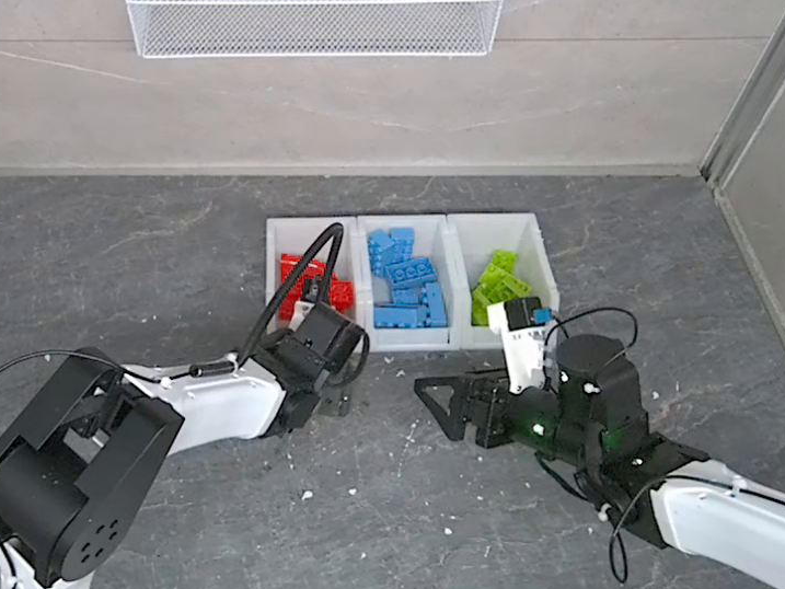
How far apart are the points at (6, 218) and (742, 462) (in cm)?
102.9
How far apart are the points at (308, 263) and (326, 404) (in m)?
0.212
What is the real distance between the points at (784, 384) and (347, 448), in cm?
56.0
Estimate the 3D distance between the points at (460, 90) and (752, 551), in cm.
75.6
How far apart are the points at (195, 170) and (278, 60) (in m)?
0.239
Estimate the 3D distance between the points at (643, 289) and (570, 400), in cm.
46.7
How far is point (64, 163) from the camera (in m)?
1.261
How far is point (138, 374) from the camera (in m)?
0.566
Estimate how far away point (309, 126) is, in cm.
119.8
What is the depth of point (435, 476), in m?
0.925
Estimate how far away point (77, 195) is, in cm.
121.0
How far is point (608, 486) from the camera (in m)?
0.666
